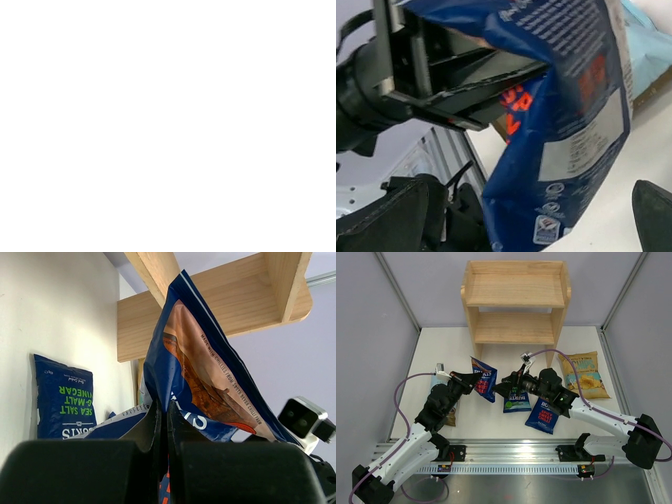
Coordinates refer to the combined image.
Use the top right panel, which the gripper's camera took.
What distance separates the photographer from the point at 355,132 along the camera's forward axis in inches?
10.57

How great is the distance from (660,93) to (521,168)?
34.6 centimetres

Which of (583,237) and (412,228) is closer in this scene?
(412,228)

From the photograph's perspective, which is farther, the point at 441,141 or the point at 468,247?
the point at 441,141

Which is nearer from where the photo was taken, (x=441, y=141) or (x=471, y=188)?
(x=471, y=188)

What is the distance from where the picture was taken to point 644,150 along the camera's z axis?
1.387 ft

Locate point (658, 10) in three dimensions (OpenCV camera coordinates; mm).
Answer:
(221, -165, 521)

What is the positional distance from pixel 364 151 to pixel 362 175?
1.668 feet

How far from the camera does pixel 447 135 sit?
726 mm

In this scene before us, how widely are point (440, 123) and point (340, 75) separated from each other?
0.261 ft

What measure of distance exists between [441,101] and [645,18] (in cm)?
35.4

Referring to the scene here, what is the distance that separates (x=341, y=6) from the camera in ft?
1.97

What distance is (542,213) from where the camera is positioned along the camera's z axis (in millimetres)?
184

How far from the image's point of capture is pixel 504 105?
221 millimetres

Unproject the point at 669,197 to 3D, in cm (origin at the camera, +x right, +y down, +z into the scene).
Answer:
(5.4, 2.3, 11.7)

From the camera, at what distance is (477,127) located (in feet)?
0.82

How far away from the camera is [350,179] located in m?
0.78
